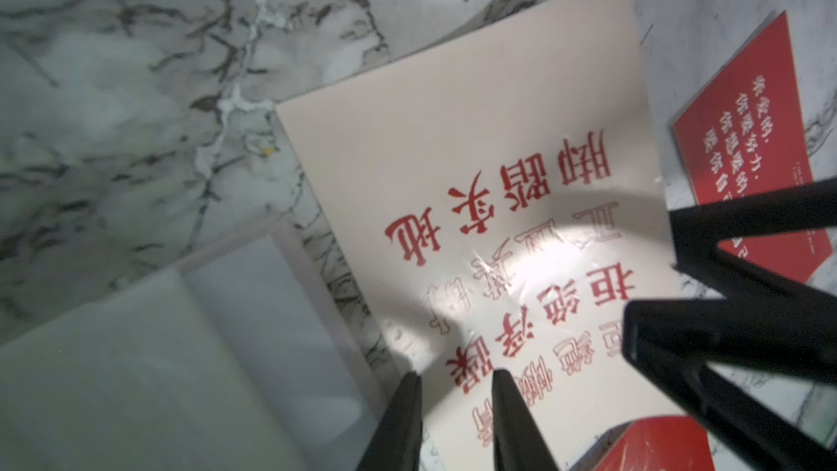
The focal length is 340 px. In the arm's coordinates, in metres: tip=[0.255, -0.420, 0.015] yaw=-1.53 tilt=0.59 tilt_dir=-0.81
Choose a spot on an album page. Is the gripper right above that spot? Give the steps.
Album page: at (108, 358)
Going straight down, the gripper lands at: (451, 386)
Error right in the image ~ -0.068 m
Error up in the image ~ 0.027 m
Image right, in the arm's axes = (cos(yaw), sin(yaw)) = (cos(-1.53), sin(-1.53)) = (0.041, -0.999)
Image up, in the arm's axes = (-sin(yaw), cos(yaw)) = (0.999, 0.041)
Move = error right * image right + error up * image up = -0.068 * (0.041, -0.999) + 0.027 * (0.999, 0.041) = (0.024, 0.069) m
Goal = tip + move = (0.255, -0.420) + (0.024, 0.069) = (0.279, -0.351) m
Distance to move = sqrt(0.024**2 + 0.069**2) = 0.073 m
Lined up (within 0.02 m)? 0.073 >= 0.02, so no
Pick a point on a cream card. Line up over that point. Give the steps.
Cream card: at (479, 146)
Going straight down, the gripper lands at: (451, 386)
Error right in the image ~ 0.008 m
Error up in the image ~ 0.063 m
Image right, in the arm's axes = (cos(yaw), sin(yaw)) = (cos(-1.53), sin(-1.53)) = (0.041, -0.999)
Image up, in the arm's axes = (-sin(yaw), cos(yaw)) = (0.999, 0.041)
Move = error right * image right + error up * image up = 0.008 * (0.041, -0.999) + 0.063 * (0.999, 0.041) = (0.063, -0.005) m
Goal = tip + move = (0.255, -0.420) + (0.063, -0.005) = (0.318, -0.425) m
Distance to move = sqrt(0.063**2 + (-0.005)**2) = 0.063 m
Lined up before moving (within 0.02 m)? 0.063 >= 0.02, so no
